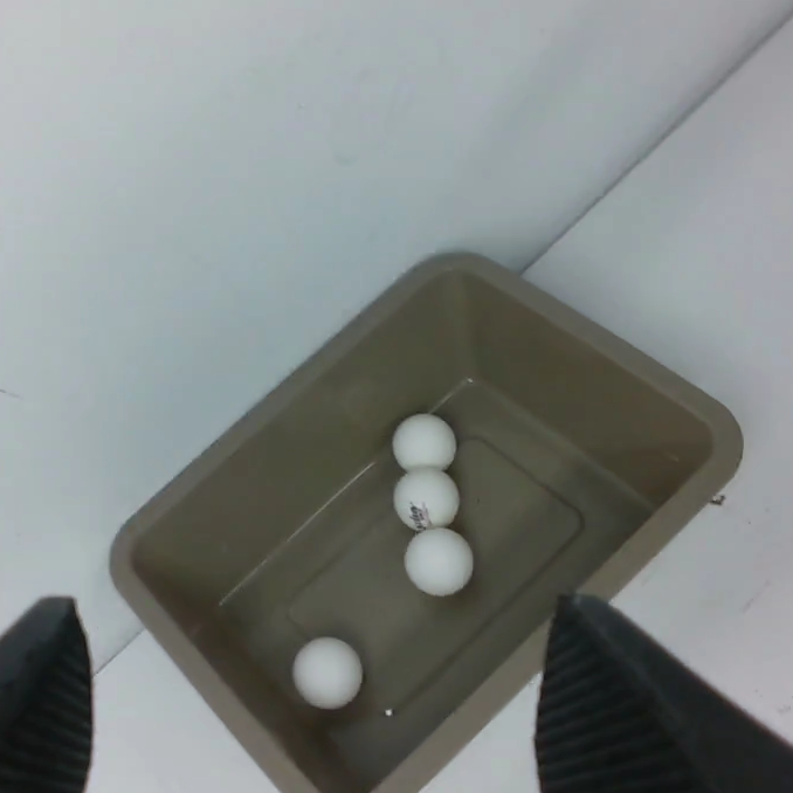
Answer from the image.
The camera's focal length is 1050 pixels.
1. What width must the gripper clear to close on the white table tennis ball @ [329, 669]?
The white table tennis ball @ [329, 669]: about 3.9 cm.
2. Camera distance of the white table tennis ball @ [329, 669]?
The camera is 58.7 cm from the white table tennis ball @ [329, 669].
